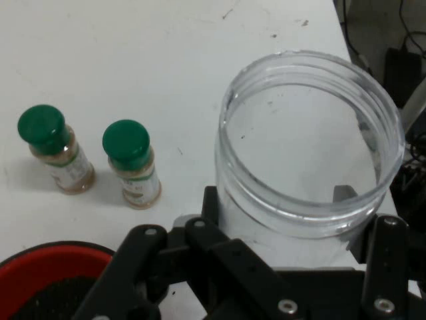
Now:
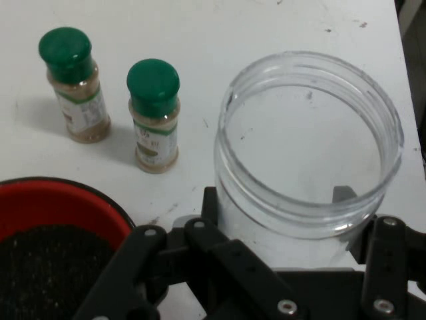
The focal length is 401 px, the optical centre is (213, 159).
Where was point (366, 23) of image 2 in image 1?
[307, 21]
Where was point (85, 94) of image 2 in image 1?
[68, 157]
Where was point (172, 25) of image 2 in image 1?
[130, 60]
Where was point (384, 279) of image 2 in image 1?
on the gripper
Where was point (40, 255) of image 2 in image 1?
[62, 309]
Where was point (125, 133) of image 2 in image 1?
[109, 175]
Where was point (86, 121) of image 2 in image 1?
[72, 177]
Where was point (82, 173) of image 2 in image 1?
[80, 223]
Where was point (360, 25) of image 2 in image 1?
[302, 24]
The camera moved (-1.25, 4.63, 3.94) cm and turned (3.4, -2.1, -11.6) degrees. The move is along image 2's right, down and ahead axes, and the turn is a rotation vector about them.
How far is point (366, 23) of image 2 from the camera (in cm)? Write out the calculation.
In image 1: (307, 21)
Lens distortion: small
With the camera's turn undone = (307, 21) rotated by (-3.4, 2.1, 11.6) degrees = (344, 69)
Parallax in y = 69 - 23 = 46 px
Pixels from centre = 69 - 159 = -90 px
Depth = (focal length · move down - pixels from centre · move ahead) / parallax = (401 · 4.63 - (-90) · 3.94) / 46 = (1856.63 - (-354.6)) / 46 = 2211.23 / 46 = 48.1 cm
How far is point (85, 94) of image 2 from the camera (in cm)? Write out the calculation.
In image 1: (68, 157)
Lens distortion: small
With the camera's turn undone = (68, 157) rotated by (-3.4, 2.1, 11.6) degrees = (85, 153)
Parallax in y = 153 - 94 = 59 px
Pixels from centre = 153 - 159 = -6 px
Depth = (focal length · move down - pixels from centre · move ahead) / parallax = (401 · 4.63 - (-6) · 3.94) / 59 = (1856.63 - (-23.64)) / 59 = 1880.27 / 59 = 31.9 cm
